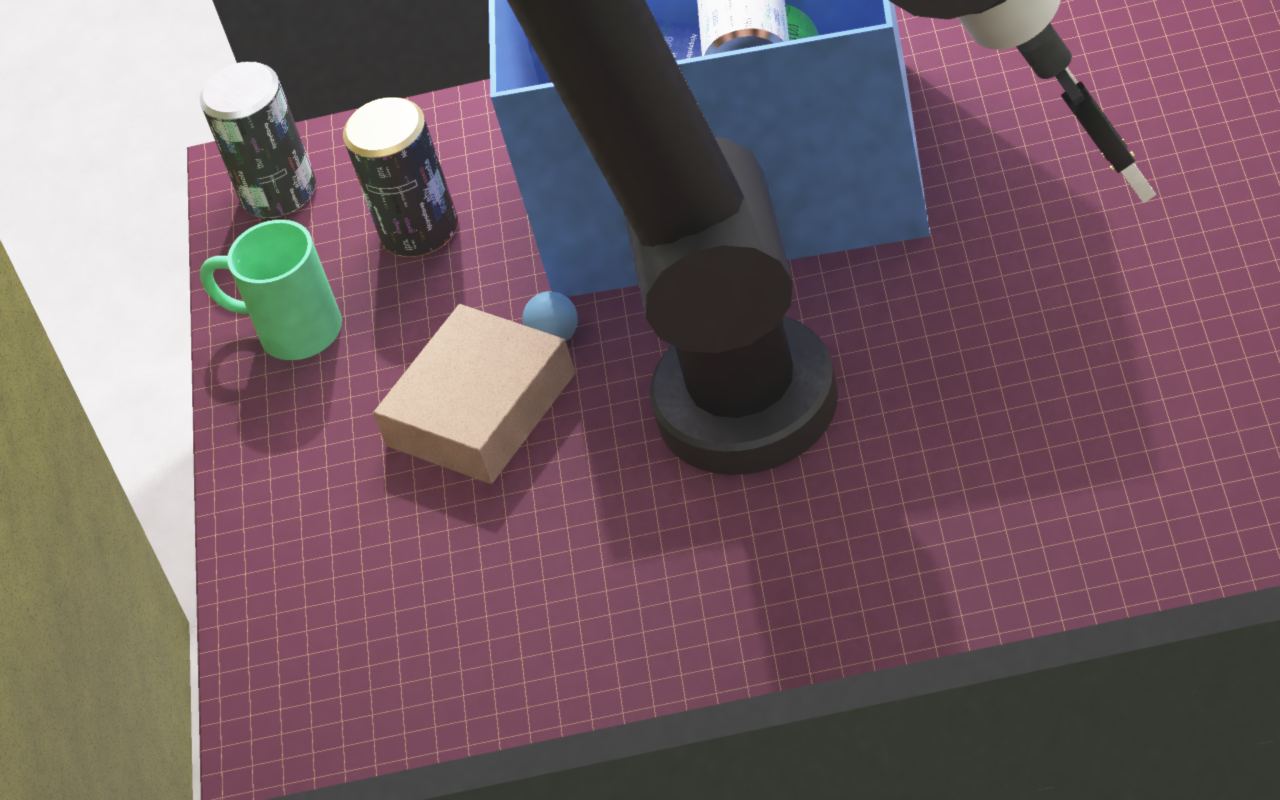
Input: How far is the mug at [279, 289] from where the picture was taken (feet)?
Output: 8.0 ft
Input: Let me check the distance from the mug at [279, 289] to the spot at [429, 416]. Report lengths in feet.
Output: 0.6 ft
Input: is the camera less than 4 ft away from the ball at [551, 314]
Reply YES or NO.
Output: NO
Input: Depth of the box at [475, 393] from the viewer (feet)?
Output: 7.8 ft
Input: Taking 15 ft as the threshold, is the can at [401, 177] beyond it from the camera? Reply YES or NO.
Output: NO
